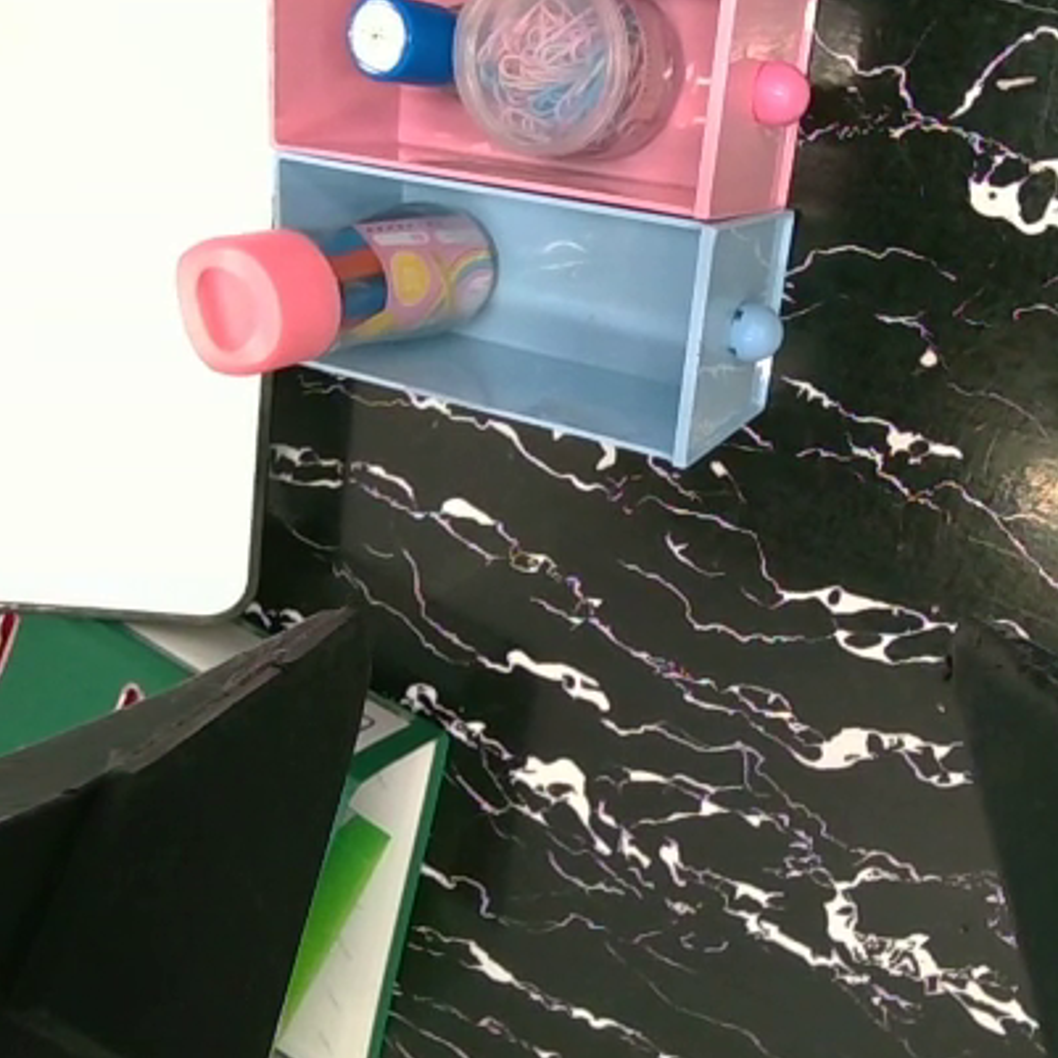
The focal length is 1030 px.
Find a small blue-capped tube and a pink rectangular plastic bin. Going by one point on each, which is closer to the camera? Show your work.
Small blue-capped tube: at (399, 38), depth ≈ 32.7 cm
Pink rectangular plastic bin: at (740, 11), depth ≈ 27.9 cm
Comparison: 27.9 < 32.7
Closer: pink rectangular plastic bin
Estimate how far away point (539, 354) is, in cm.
40.4
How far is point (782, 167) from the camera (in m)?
0.349
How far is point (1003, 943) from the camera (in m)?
0.401
